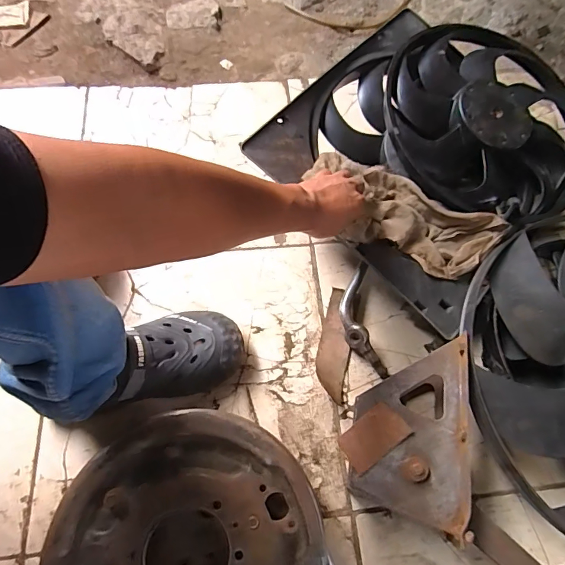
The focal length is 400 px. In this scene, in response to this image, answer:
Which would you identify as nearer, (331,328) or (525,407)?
(525,407)

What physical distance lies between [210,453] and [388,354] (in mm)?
289

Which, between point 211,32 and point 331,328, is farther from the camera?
point 211,32

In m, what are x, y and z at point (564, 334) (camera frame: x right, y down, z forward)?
(0.368, 0.068, 0.512)

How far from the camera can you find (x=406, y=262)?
0.59 m

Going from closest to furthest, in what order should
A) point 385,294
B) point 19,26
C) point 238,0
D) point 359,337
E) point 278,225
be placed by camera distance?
point 278,225, point 359,337, point 385,294, point 19,26, point 238,0

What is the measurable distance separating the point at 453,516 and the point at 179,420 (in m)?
0.33

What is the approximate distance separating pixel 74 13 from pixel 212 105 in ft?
1.16

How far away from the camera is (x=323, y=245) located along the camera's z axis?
26.36 inches

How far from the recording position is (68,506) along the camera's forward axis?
439mm

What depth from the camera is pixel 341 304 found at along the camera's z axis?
0.61 metres

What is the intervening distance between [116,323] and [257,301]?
239mm

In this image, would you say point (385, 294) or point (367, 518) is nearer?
point (367, 518)

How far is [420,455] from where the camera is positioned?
475mm

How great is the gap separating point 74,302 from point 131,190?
0.589ft

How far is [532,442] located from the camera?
480mm

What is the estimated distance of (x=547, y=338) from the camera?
519mm

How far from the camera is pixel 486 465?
537 millimetres

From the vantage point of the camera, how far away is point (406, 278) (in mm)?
577

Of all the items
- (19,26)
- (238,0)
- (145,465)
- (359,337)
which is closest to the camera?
(145,465)

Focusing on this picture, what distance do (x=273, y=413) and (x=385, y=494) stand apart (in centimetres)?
17.8

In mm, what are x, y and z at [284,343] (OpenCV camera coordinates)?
(4, 93, 604)

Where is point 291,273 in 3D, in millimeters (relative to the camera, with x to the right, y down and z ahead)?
(16, -15, 650)
